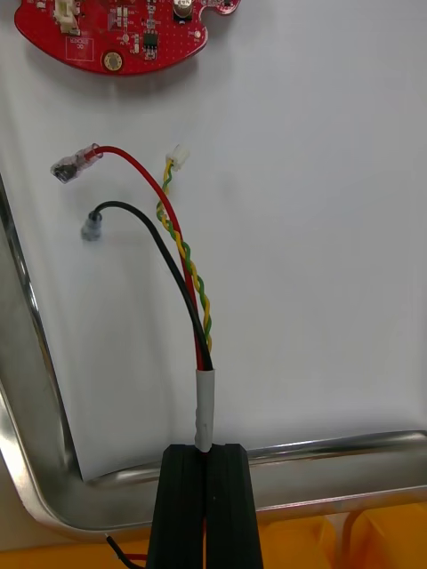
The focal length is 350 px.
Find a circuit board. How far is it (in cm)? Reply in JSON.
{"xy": [95, 36], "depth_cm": 11.9}
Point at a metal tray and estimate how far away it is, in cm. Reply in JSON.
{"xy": [36, 443], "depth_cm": 16.4}
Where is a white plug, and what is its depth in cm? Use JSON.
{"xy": [178, 156], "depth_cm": 14.7}
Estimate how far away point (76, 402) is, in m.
0.18
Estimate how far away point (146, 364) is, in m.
0.18
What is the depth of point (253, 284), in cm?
16.8
